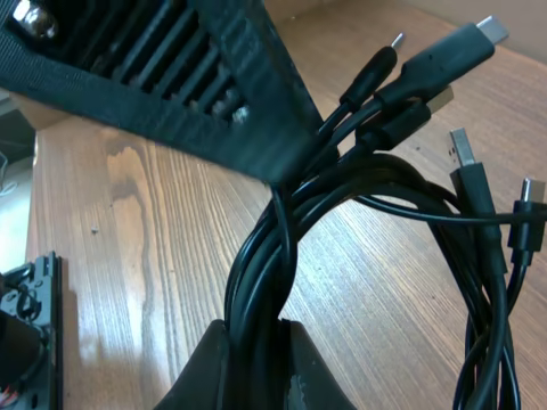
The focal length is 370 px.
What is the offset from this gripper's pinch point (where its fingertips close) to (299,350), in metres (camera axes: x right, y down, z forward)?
(0.009, -0.005, -0.020)

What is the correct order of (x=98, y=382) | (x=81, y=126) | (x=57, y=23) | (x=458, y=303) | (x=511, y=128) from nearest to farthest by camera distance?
(x=57, y=23)
(x=458, y=303)
(x=98, y=382)
(x=511, y=128)
(x=81, y=126)

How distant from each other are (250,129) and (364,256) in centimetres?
34.8

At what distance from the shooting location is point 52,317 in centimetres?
42.1

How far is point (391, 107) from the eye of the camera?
0.103 metres

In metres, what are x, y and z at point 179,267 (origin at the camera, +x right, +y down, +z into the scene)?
(-0.115, 0.076, 0.449)

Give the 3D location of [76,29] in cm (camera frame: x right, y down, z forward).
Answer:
(-4.2, -3.8, 7.7)

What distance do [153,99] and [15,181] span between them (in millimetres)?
2615

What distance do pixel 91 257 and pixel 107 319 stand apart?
0.105 m

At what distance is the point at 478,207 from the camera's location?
0.111 metres

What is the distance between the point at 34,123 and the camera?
74.7 cm

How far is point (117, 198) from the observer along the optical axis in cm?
55.7

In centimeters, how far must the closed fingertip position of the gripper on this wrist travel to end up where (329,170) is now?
4.7

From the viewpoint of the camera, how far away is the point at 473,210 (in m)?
0.112

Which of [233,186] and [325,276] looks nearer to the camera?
[325,276]

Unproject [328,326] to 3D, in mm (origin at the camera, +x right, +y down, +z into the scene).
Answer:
(54, 118, 362)

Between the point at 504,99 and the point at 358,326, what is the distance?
0.380 m

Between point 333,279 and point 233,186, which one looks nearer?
point 333,279

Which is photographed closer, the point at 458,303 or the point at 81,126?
the point at 458,303

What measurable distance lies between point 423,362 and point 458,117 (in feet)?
1.101

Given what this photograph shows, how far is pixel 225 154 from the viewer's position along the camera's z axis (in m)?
0.079

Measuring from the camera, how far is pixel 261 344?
0.078 metres

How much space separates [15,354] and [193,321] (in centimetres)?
17.2

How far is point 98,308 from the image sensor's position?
436 mm

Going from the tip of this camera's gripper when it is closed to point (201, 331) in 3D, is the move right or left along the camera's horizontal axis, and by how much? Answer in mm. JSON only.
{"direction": "left", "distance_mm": 73}

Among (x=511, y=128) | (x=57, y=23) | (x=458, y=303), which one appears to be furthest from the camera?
(x=511, y=128)

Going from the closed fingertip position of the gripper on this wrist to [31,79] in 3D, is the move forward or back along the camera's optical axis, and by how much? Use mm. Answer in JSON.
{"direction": "back", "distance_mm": 17}
